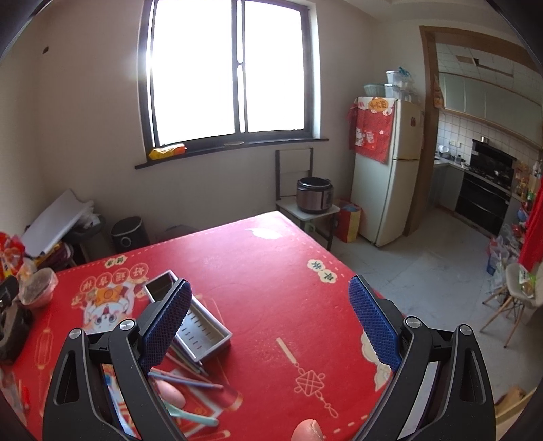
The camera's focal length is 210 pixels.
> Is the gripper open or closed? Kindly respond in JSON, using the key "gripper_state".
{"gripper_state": "open"}
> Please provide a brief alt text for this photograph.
Red-covered table beside a window
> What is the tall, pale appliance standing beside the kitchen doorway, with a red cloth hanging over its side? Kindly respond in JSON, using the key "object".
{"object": "fridge"}
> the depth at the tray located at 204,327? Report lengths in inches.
16.7 in
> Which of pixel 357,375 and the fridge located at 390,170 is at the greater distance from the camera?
The fridge located at 390,170
